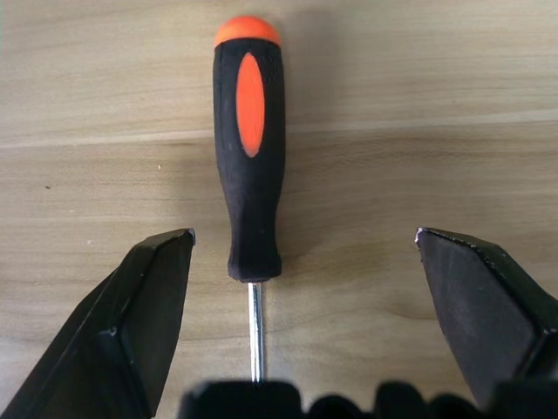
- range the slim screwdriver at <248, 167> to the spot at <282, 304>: 2.0 in.
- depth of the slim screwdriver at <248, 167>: 4.4 in.
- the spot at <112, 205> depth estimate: 5.3 in.
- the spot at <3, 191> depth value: 5.4 in.
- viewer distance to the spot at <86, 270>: 5.2 in.
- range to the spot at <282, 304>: 4.9 in.
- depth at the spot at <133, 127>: 5.4 in.
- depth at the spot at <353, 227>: 4.9 in.
